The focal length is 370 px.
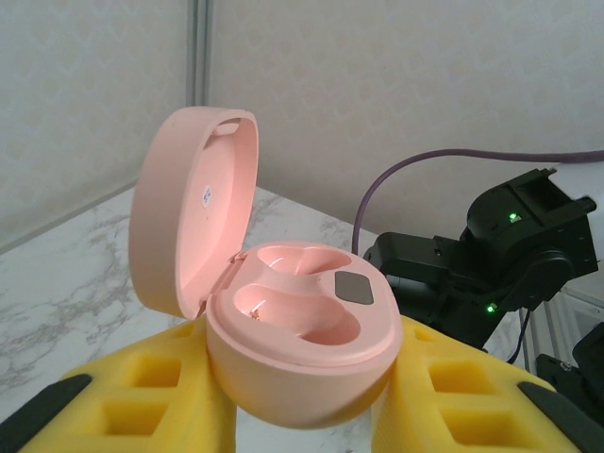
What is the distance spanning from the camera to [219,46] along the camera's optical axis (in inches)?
29.22

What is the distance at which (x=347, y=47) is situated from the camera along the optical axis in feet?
2.12

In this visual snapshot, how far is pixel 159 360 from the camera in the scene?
71mm

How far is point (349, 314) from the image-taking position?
0.257ft

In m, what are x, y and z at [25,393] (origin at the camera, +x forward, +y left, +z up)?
(0.362, 0.271, -0.165)

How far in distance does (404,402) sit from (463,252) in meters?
0.28

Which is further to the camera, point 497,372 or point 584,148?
point 584,148

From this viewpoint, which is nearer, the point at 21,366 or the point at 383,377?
the point at 383,377

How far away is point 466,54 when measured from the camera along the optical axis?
1.906 feet

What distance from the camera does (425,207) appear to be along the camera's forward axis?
0.73m

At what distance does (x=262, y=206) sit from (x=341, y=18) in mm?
359

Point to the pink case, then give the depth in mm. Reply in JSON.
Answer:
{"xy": [302, 349], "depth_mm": 66}

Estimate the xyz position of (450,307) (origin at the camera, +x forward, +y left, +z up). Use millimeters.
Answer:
(307, -126, -67)

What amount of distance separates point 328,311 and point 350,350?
16 millimetres

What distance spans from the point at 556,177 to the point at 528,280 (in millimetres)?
80

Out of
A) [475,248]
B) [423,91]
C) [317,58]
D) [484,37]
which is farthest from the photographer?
[317,58]

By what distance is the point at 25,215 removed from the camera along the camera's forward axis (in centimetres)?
54.5

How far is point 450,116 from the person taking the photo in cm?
63.3
